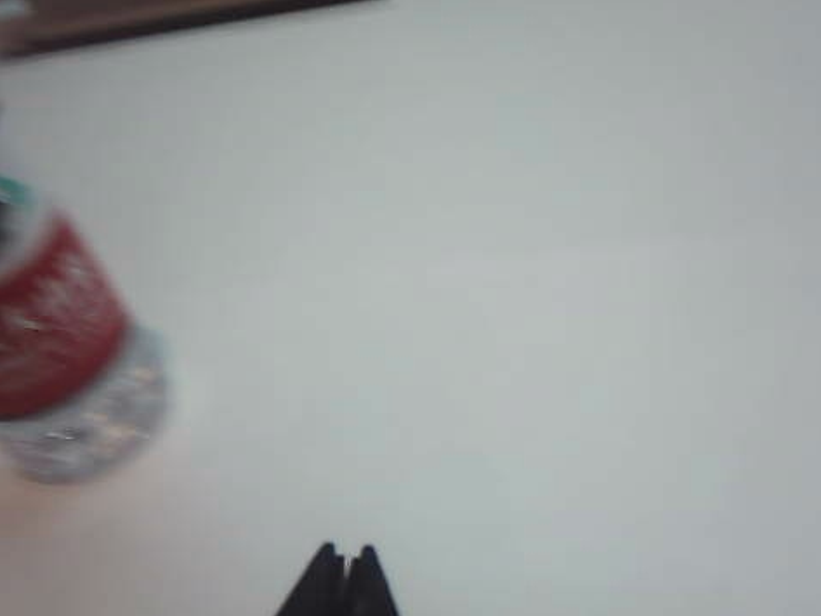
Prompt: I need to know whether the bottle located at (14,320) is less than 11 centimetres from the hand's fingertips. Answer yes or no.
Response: No.

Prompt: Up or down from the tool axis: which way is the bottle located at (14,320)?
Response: Down.

